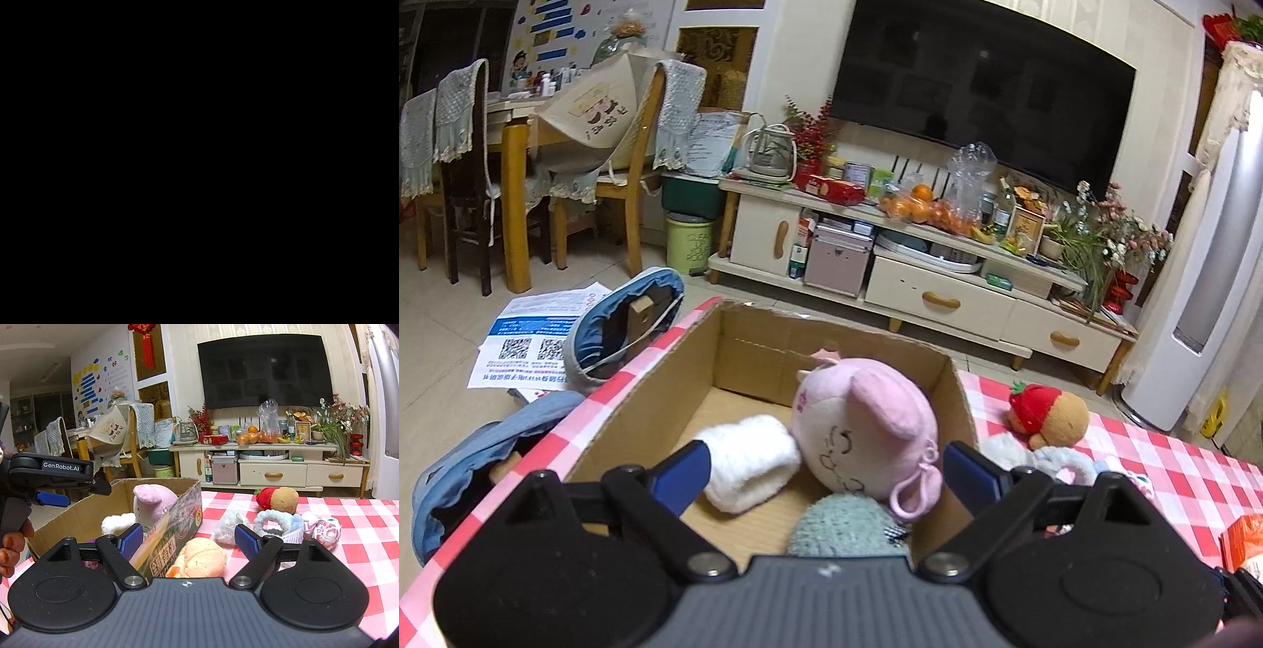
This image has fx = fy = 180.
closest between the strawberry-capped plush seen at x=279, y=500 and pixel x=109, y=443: strawberry-capped plush seen at x=279, y=500
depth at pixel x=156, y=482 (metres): 0.4
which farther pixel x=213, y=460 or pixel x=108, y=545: pixel x=213, y=460
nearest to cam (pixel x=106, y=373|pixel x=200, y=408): pixel x=200, y=408
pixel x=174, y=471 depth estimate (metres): 1.7
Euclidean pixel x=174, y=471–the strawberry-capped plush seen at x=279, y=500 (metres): 1.4
